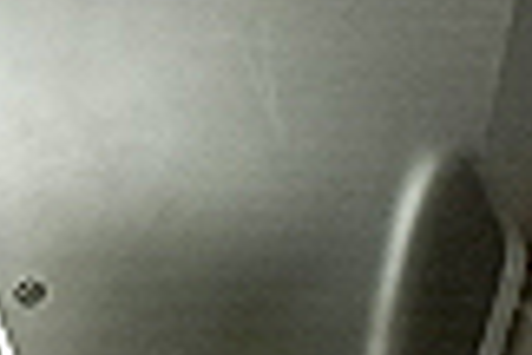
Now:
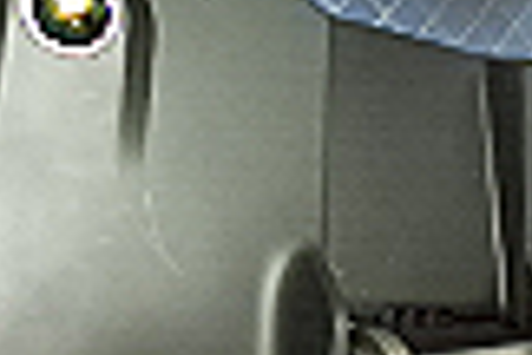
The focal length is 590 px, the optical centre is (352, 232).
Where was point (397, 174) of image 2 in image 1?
out of view
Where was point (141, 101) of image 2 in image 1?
out of view
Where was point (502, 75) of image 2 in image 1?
out of view
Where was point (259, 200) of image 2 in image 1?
[416, 68]
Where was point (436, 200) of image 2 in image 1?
out of view
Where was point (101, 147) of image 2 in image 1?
out of view
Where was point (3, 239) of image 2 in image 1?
[50, 39]
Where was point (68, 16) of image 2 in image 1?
out of view
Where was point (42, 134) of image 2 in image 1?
out of view
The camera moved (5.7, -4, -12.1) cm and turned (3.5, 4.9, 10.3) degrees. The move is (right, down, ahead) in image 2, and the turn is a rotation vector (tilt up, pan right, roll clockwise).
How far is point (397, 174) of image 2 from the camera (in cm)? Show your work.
In image 1: out of view, so can't triangulate
Estimated depth ~ 49.5 cm
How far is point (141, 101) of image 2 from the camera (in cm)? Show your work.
In image 1: out of view, so can't triangulate
Estimated depth ~ 37.2 cm
